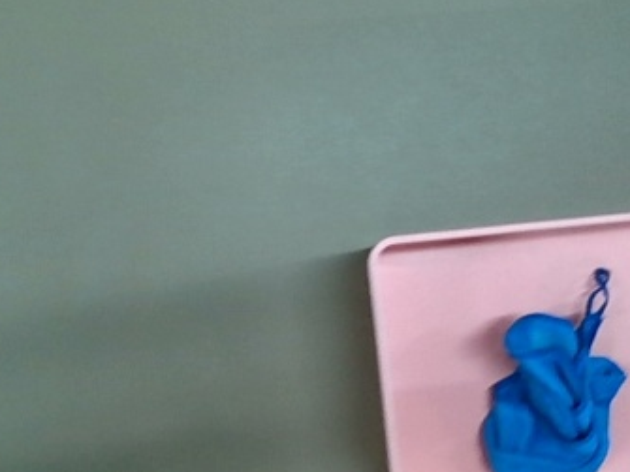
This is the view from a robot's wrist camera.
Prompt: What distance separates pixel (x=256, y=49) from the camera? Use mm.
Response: 491

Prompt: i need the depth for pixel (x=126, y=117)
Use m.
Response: 0.491

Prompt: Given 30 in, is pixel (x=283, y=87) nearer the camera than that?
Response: Yep

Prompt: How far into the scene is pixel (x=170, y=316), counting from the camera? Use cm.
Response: 49.7

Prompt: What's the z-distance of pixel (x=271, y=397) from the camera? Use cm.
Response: 50.1

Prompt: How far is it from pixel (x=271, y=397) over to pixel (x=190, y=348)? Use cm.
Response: 6.5

